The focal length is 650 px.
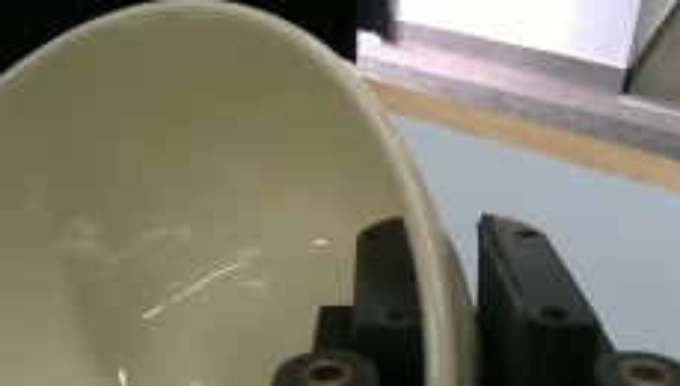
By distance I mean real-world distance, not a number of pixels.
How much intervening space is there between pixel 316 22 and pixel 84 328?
1.501m

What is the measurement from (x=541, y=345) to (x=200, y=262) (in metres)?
0.104

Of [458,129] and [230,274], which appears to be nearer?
[230,274]

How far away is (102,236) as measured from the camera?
0.151m

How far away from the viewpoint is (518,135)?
18.92 inches

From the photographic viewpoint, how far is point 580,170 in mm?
414

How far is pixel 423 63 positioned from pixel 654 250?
69.44 inches

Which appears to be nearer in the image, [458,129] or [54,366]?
[54,366]

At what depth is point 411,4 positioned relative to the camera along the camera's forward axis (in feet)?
6.739

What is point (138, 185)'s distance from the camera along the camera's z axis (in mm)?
149

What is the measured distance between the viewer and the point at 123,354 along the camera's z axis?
15.2cm

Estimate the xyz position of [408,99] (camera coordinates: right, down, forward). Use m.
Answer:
(0.058, -0.077, 0.539)

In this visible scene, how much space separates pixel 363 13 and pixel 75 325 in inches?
80.39

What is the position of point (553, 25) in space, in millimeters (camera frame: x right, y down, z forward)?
(604, -472, 1808)

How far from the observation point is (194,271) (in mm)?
155

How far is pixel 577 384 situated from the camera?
66 millimetres

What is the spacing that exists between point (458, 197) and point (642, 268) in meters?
0.118

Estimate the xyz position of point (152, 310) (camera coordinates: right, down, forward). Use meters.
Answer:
(-0.044, 0.028, 0.154)

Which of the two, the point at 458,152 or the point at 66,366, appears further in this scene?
the point at 458,152

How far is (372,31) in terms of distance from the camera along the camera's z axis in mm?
2139
